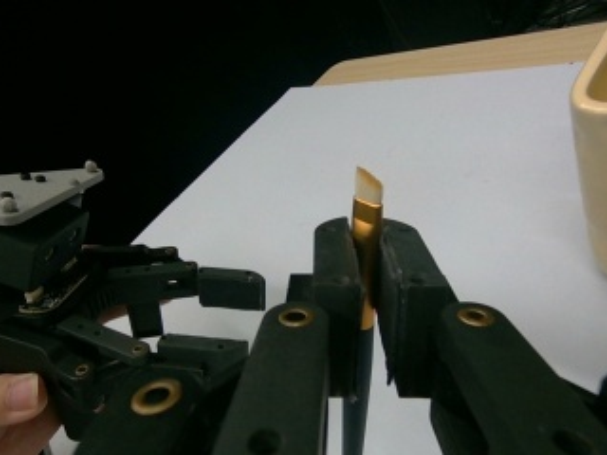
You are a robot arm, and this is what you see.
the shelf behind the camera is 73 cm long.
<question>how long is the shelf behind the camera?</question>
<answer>the shelf behind the camera is 73 cm long.</answer>
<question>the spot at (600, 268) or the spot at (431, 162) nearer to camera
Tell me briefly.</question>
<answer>The spot at (600, 268) is closest.</answer>
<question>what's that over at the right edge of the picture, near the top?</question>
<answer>it's part of a cream-colored container with a rounded rim.</answer>
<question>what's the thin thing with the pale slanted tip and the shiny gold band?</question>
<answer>a small brush</answer>
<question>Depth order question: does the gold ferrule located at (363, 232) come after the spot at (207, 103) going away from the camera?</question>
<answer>Nope.</answer>
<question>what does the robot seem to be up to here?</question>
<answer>gripping and moving a small brush</answer>
